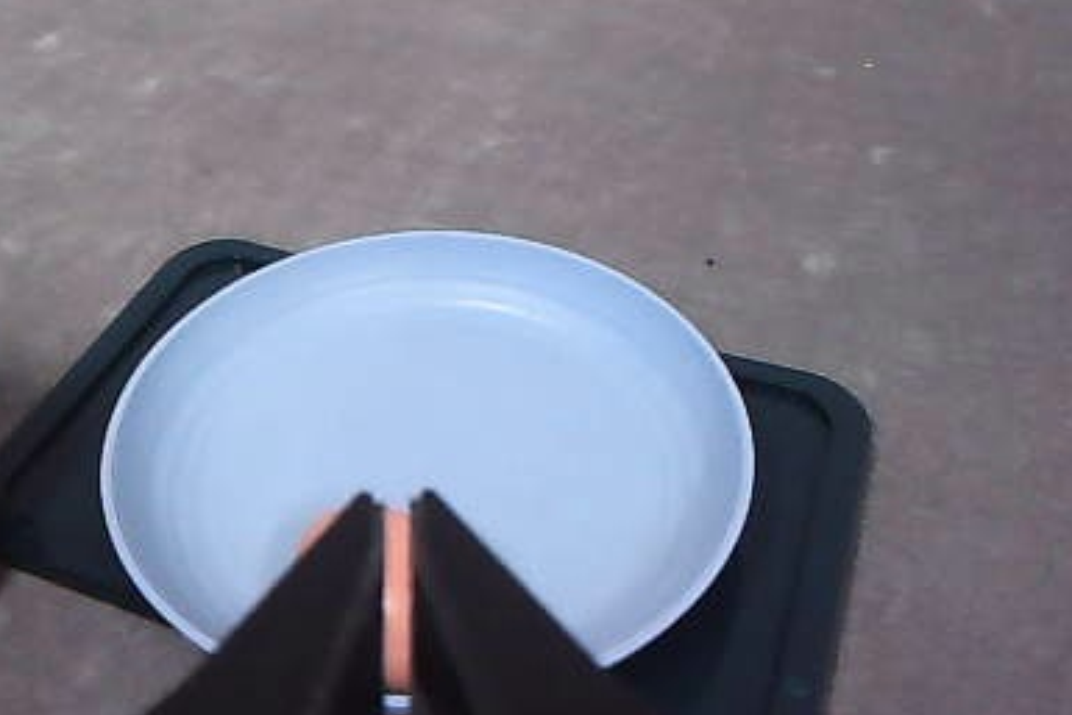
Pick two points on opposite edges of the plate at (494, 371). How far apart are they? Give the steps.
True size ≈ 19.8 cm
Opposite edges: (108, 432), (751, 455)
Size in pixels = sqrt((751 - 108)^2 + (455 - 432)^2) = 643 px
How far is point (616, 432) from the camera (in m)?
0.412
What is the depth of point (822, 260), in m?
0.496
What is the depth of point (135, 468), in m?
0.395
